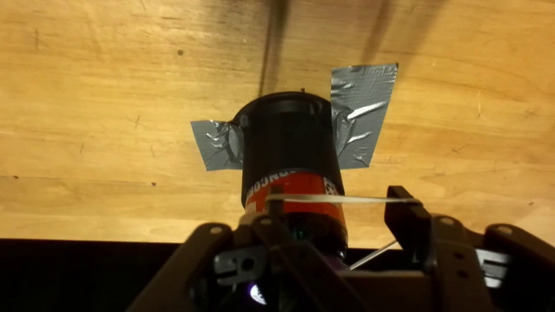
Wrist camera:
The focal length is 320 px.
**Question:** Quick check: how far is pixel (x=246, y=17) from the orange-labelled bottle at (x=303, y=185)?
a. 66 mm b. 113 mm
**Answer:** b. 113 mm

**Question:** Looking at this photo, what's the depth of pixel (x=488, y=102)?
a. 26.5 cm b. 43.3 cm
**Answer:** a. 26.5 cm

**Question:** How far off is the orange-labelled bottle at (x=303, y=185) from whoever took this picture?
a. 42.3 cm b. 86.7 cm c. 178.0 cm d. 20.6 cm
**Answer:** d. 20.6 cm

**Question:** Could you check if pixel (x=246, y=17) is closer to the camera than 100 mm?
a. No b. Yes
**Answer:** a. No

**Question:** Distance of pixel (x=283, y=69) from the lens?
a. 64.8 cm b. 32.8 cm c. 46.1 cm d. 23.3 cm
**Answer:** d. 23.3 cm

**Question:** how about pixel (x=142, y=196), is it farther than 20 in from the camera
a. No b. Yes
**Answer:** a. No

